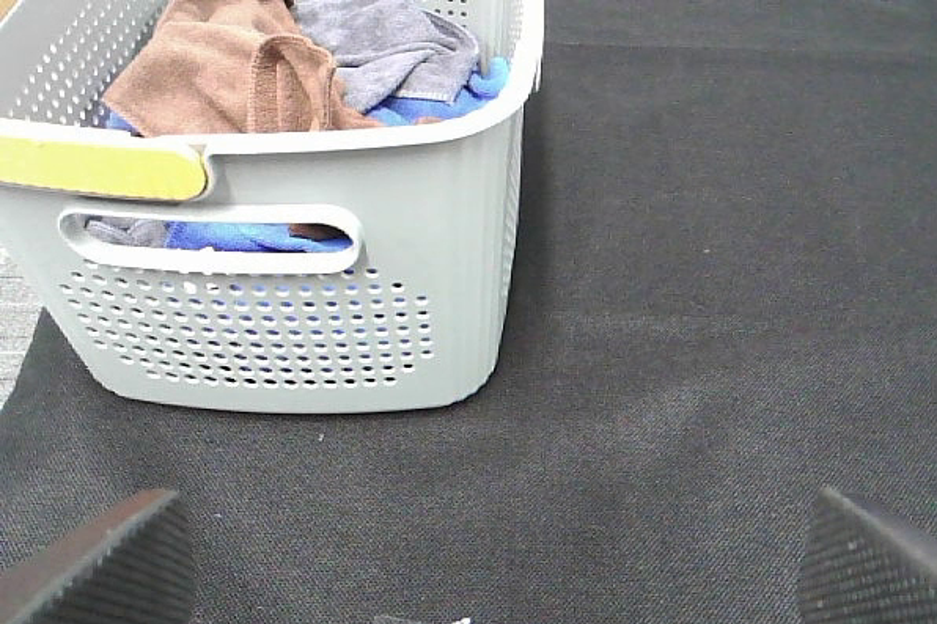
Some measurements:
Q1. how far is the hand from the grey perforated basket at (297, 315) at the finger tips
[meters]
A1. Distance from the fingertips to the grey perforated basket at (297, 315): 0.255 metres.

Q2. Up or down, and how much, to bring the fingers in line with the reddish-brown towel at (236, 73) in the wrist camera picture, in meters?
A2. In the gripper's frame, the reddish-brown towel at (236, 73) sits relative to its pointing line, up or down, at 0.058 metres up.

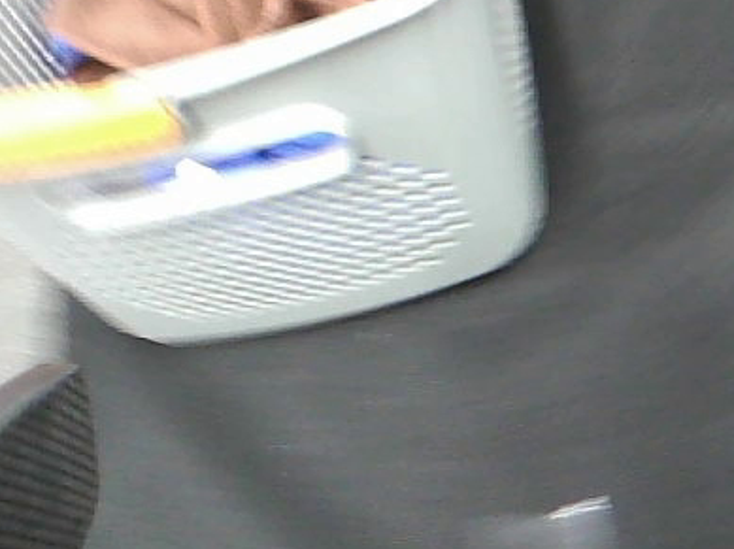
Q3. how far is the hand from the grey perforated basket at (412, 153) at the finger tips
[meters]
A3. Distance from the fingertips to the grey perforated basket at (412, 153): 0.244 metres.

